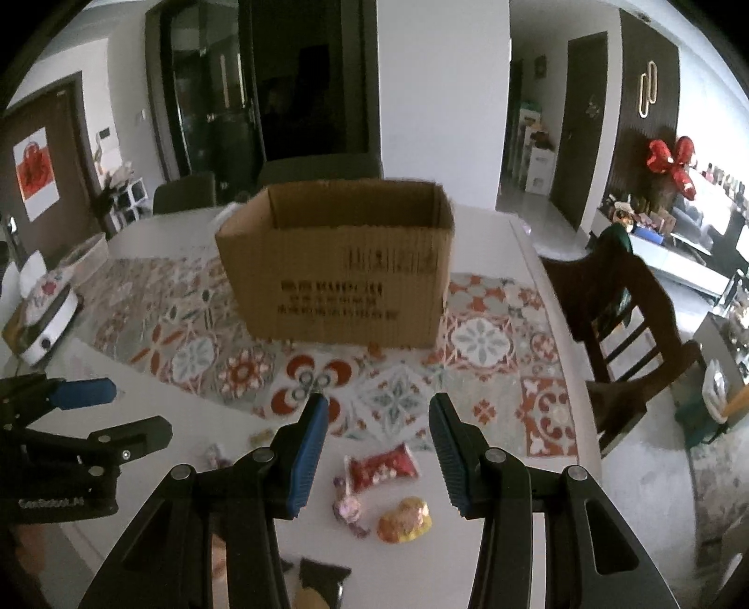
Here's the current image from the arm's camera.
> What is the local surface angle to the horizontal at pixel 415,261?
Around 90°
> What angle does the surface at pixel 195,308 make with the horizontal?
Around 0°
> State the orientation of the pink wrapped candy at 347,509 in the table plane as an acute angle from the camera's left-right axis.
Around 73°
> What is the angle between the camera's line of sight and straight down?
Around 49°
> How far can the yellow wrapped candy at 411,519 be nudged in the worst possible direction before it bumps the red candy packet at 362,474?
Around 0.019 meters
